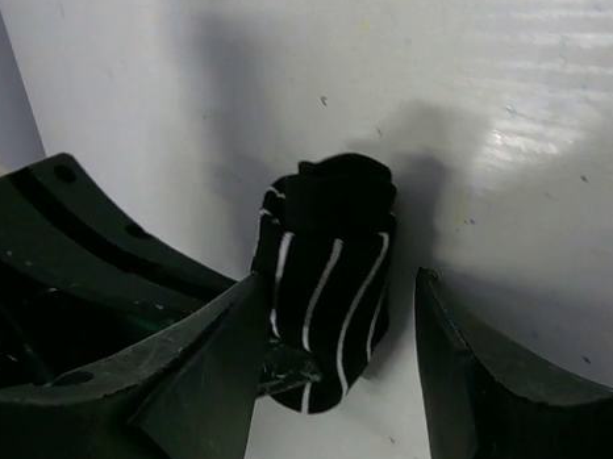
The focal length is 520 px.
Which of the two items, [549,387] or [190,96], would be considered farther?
[190,96]

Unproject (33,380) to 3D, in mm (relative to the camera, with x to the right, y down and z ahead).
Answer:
(-84, 47, 169)

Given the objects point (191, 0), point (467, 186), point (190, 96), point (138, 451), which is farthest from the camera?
point (190, 96)

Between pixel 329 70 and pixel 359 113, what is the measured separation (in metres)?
0.017

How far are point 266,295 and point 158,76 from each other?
16.0 cm

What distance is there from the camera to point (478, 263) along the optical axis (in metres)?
0.129

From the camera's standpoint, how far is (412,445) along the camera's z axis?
0.182 meters

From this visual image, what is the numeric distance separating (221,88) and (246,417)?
13.4cm

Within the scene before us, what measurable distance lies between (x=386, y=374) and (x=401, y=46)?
0.364 feet

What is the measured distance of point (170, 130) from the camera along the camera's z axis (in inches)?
10.62

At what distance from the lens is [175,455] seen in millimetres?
79

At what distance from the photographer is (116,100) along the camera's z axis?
32.4cm

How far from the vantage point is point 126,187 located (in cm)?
36.8

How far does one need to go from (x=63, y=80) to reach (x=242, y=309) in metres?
0.368

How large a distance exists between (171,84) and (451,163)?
167 millimetres

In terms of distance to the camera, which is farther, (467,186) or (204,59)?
(204,59)

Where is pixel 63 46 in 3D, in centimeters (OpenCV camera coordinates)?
(-17.2, -13.0, 38.2)

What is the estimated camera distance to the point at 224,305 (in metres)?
0.117

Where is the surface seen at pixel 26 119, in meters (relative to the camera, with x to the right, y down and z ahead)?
(-0.307, -0.123, 0.599)

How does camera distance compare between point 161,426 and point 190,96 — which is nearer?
point 161,426

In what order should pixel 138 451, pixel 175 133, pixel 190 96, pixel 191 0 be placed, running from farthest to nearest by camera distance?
1. pixel 175 133
2. pixel 190 96
3. pixel 191 0
4. pixel 138 451

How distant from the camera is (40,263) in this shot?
0.534ft

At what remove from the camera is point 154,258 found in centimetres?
18.4
